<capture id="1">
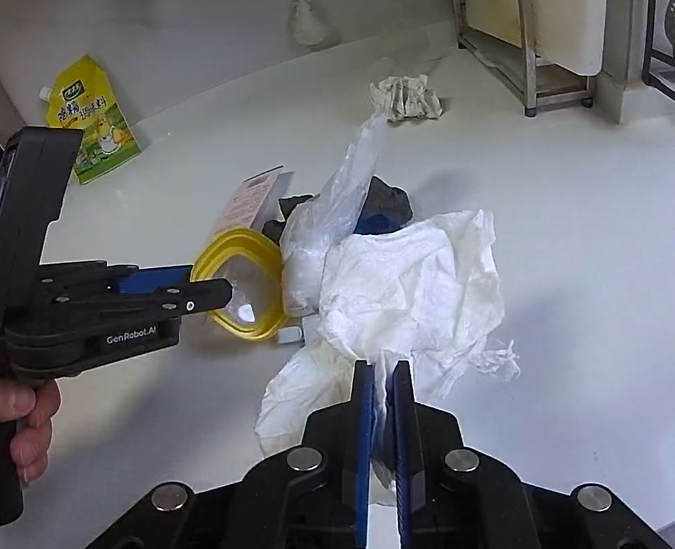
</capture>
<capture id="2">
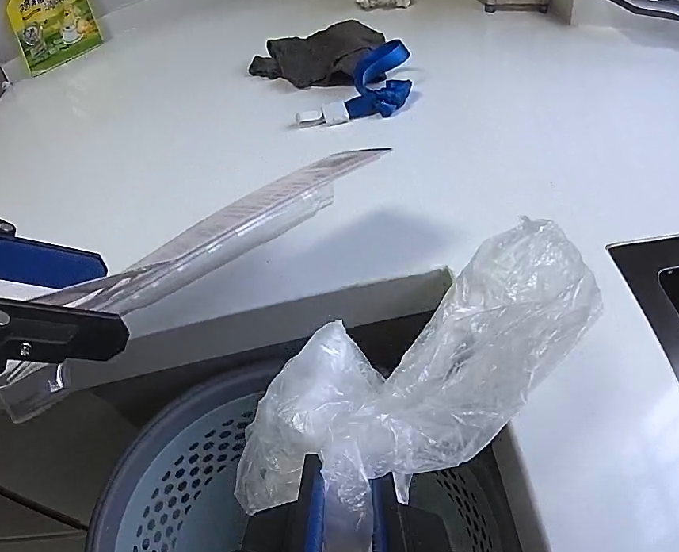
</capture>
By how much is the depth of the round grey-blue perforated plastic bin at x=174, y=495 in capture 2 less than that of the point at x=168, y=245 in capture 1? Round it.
4 inches
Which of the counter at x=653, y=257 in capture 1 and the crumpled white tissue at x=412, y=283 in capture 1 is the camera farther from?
The counter
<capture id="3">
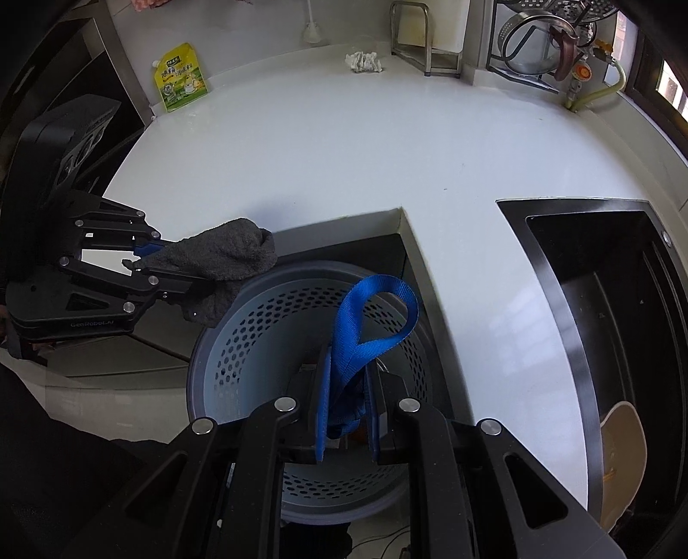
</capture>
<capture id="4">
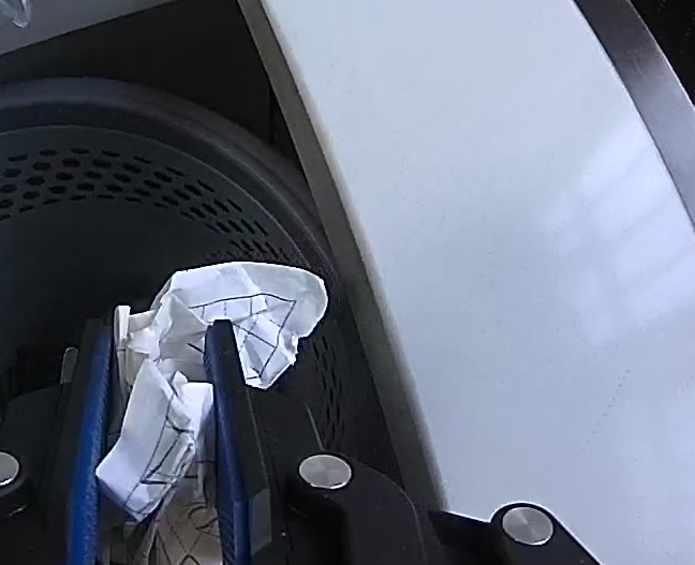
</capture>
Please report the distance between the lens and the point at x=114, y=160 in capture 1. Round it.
Roughly 22 inches
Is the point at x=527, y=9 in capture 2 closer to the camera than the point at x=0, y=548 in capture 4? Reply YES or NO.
NO
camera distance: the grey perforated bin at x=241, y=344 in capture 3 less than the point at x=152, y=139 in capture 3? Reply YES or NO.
YES
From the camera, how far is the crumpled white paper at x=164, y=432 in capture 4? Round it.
Roughly 4 inches
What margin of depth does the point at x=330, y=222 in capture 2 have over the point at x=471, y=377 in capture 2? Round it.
Roughly 7 inches
